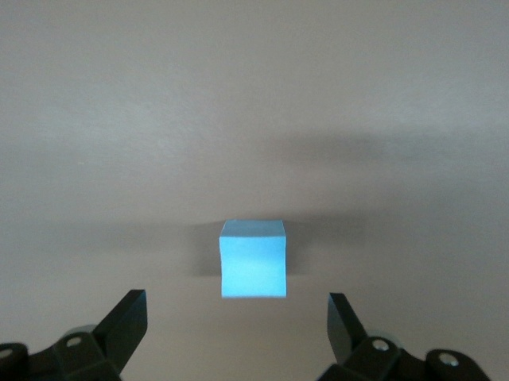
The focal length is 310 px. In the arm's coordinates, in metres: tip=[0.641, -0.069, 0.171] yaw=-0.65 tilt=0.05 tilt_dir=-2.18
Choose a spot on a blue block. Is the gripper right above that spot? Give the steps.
Blue block: pixel (252, 260)
Where the gripper would land: (245, 245)
Error right in the image: about 0.006 m
Error up in the image: about -0.014 m
Image right, in the arm's axes = (cos(yaw), sin(yaw)) = (cos(-0.65), sin(-0.65)) = (0.796, -0.605)
Image up, in the arm's axes = (-sin(yaw), cos(yaw)) = (0.605, 0.796)
Move = error right * image right + error up * image up = 0.006 * (0.796, -0.605) + (-0.014) * (0.605, 0.796) = (-0.004, -0.015) m
Goal = tip + move = (0.641, -0.069) + (-0.004, -0.015) = (0.637, -0.084) m
Distance to move = sqrt((-0.004)^2 + (-0.015)^2) = 0.016 m
Lined up (within 0.02 m)? 0.016 < 0.02, so yes
